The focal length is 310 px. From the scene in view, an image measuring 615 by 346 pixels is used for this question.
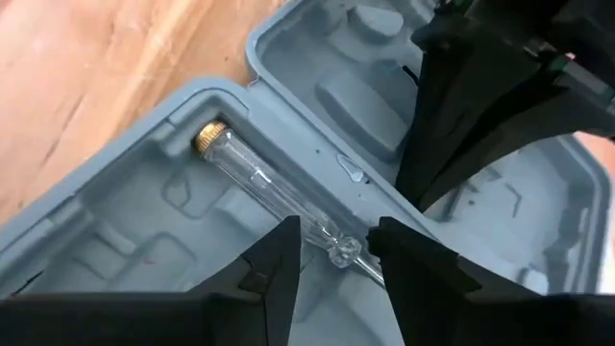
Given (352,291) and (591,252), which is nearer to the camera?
(352,291)

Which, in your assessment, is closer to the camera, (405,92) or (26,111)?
(26,111)

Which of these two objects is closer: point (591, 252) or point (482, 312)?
point (482, 312)

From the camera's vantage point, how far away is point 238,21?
0.468 ft

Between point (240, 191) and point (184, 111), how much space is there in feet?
0.117

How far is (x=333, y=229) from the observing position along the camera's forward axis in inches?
4.72

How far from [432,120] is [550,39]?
0.153 ft

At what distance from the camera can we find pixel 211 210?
0.374 ft

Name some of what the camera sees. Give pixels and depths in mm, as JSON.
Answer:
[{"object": "brass cap", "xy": [209, 136], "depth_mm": 111}]

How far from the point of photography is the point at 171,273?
10.4 cm

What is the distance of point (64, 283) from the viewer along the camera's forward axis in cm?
9.6

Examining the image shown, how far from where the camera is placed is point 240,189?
0.119m

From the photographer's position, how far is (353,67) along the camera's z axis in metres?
0.159

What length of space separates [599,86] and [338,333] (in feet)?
0.432

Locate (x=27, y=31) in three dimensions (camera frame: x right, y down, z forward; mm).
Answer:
(-96, -49, 106)

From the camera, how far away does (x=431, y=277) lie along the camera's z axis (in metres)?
0.068

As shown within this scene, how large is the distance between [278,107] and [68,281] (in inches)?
3.45

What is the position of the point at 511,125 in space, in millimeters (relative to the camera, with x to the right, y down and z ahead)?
(82, -20, 125)
